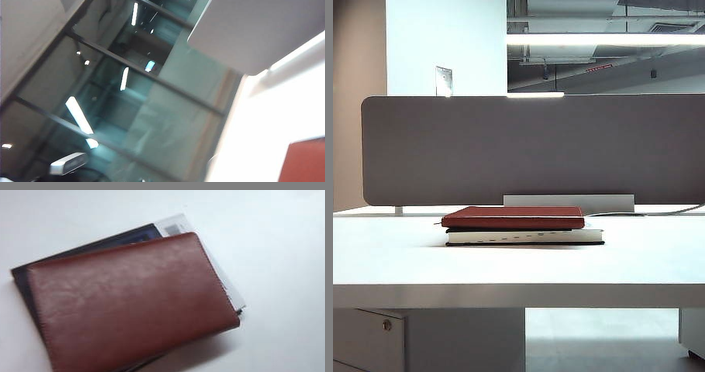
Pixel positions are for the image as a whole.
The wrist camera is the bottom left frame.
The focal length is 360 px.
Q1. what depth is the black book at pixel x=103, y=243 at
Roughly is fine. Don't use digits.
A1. Four hundred ninety-four millimetres

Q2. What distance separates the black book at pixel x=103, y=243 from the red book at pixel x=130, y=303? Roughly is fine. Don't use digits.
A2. One hundred eight millimetres

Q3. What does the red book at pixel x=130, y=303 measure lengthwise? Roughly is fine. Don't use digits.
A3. Two hundred twenty millimetres

